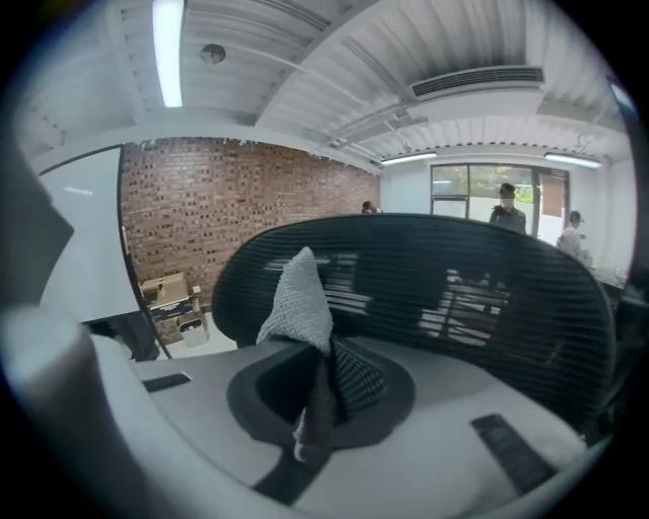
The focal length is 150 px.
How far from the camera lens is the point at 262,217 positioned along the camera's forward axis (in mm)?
2138

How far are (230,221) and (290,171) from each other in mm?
1240

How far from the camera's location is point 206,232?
1.666m

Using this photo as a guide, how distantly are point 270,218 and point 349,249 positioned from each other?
237.7 centimetres

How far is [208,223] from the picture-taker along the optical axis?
1665 millimetres

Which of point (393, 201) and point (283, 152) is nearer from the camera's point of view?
point (283, 152)

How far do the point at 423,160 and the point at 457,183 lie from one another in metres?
1.017

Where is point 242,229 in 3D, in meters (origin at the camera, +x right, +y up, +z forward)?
(-1.160, 0.410, 1.984)

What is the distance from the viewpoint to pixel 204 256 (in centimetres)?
169.8

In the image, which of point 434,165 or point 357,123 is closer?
point 357,123

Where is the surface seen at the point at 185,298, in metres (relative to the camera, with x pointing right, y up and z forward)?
(-1.533, -0.435, 1.303)

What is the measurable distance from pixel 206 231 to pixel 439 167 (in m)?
4.719

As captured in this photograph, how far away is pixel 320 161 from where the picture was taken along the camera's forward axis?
2.637 metres

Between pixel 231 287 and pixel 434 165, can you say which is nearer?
pixel 231 287

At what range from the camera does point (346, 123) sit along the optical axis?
201.8 cm

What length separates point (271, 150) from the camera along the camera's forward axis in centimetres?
199.2

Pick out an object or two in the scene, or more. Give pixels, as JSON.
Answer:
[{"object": "light grey woven cloth", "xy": [297, 299]}]

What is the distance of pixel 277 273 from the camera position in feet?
0.376
